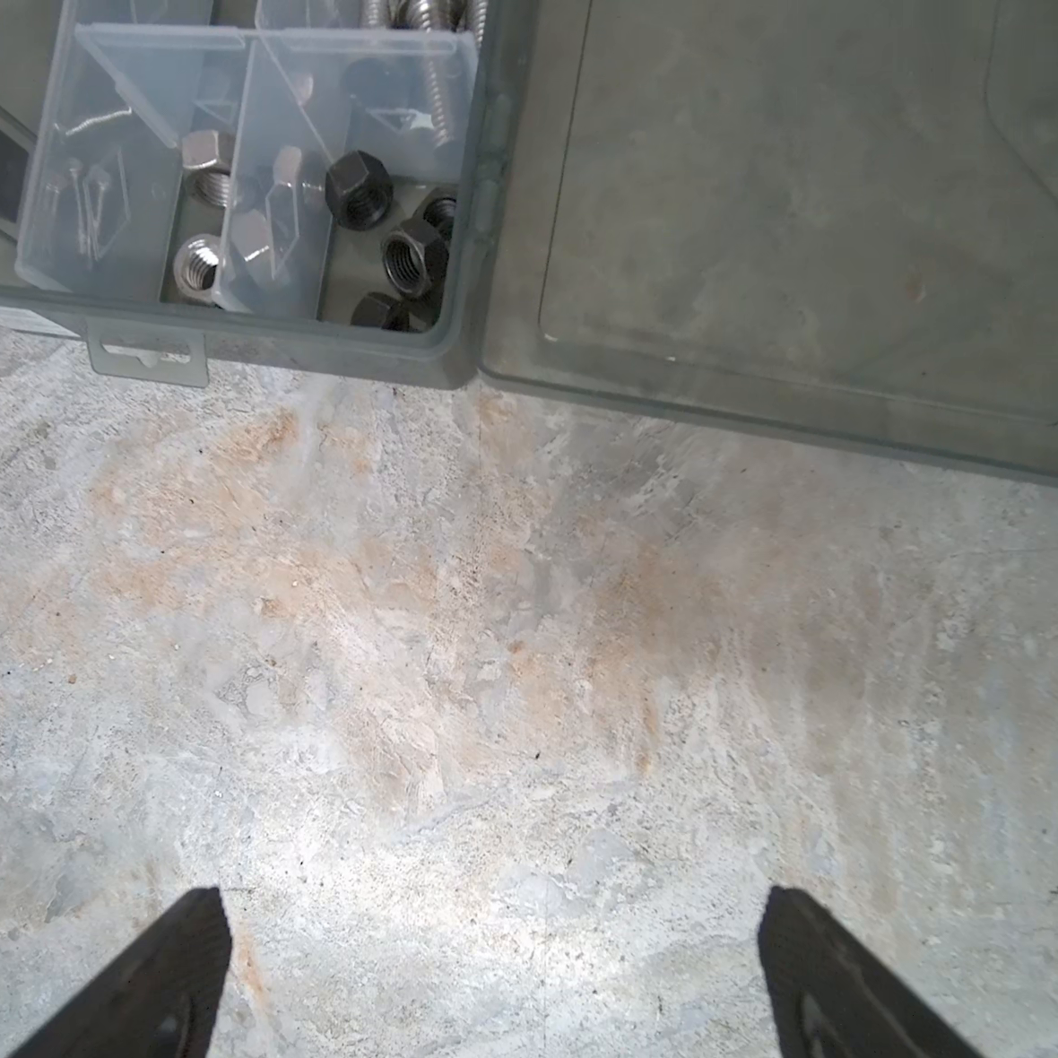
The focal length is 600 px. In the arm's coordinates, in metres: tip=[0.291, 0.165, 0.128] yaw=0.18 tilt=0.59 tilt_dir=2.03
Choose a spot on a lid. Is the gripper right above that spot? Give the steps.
Lid: pixel (852, 218)
Where the gripper would land: (544, 767)
Gap right in the picture ≈ 0.103 m
Gap up in the picture ≈ 0.170 m
Picture right, in the arm's axes = (cos(yaw), sin(yaw)) = (cos(0.18), sin(0.18)) = (0.984, 0.179)
Picture up, in the arm's axes = (-sin(yaw), cos(yaw)) = (-0.179, 0.984)
Move = gap right * picture right + gap up * picture up = 0.103 * (0.984, 0.179) + 0.170 * (-0.179, 0.984) = (0.071, 0.186) m
Target = tip + move = (0.291, 0.165) + (0.071, 0.186) = (0.362, 0.351) m
Length of the move = sqrt(0.071^2 + 0.186^2) = 0.199 m
Lined up (within 0.02 m)? 0.199 >= 0.02, so no
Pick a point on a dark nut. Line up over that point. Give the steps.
Dark nut: pixel (355, 188)
Where the gripper would land: (544, 767)
Gap right in the picture ≈ -0.060 m
Gap up in the picture ≈ 0.184 m
Picture right, in the arm's axes = (cos(yaw), sin(yaw)) = (cos(0.18), sin(0.18)) = (0.984, 0.179)
Picture up, in the arm's axes = (-sin(yaw), cos(yaw)) = (-0.179, 0.984)
Move = gap right * picture right + gap up * picture up = -0.060 * (0.984, 0.179) + 0.184 * (-0.179, 0.984) = (-0.092, 0.170) m
Target = tip + move = (0.291, 0.165) + (-0.092, 0.170) = (0.199, 0.335) m
Length of the move = sqrt((-0.092)^2 + 0.170^2) = 0.193 m
Already lined up (within 0.02 m)? 0.193 >= 0.02, so no
